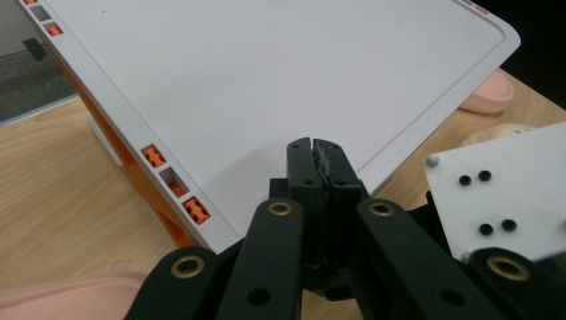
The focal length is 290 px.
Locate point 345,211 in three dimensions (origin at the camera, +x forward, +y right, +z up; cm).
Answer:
(7.9, 1.7, -1.4)

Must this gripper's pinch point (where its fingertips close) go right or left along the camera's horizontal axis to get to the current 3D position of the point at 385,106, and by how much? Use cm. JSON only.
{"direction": "right", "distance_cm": 4.0}

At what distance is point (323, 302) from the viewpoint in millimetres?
247

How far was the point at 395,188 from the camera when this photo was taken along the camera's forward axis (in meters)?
0.32

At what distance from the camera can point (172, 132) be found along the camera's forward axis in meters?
0.11

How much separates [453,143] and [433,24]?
23.1 cm

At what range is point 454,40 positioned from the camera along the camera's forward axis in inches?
7.18

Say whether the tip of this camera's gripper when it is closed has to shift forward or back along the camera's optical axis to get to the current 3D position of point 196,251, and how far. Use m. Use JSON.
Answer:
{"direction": "back", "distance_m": 0.050}

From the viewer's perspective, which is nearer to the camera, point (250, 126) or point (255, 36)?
point (250, 126)

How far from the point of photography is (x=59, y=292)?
0.22 metres

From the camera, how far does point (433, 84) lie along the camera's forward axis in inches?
6.12

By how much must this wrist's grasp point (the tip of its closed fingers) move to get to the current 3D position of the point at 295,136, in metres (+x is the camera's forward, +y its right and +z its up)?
(0.000, -0.005, 0.011)

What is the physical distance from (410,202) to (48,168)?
14.29 inches

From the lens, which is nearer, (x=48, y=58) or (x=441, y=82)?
(x=441, y=82)

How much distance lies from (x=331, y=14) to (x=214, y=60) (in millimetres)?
84

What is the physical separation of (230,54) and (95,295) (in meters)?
0.21

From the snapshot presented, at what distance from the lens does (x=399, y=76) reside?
6.11 inches

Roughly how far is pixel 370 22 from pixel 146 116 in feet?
0.47

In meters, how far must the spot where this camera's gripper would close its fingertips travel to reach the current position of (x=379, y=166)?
0.03

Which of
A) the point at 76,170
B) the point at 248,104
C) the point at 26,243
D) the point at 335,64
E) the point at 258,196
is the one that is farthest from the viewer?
the point at 76,170

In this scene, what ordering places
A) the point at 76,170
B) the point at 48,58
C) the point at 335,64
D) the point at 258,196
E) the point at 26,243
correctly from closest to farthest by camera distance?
the point at 258,196
the point at 335,64
the point at 26,243
the point at 76,170
the point at 48,58

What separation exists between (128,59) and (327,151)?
0.333 ft

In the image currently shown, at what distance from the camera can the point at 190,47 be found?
0.463 feet

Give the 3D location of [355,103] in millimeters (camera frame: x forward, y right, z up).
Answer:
(140, 35, 27)

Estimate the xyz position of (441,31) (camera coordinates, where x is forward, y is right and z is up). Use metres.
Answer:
(0.186, 0.102, 0.084)

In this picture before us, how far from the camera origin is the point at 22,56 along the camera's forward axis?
1.16 metres

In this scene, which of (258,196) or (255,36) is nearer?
(258,196)
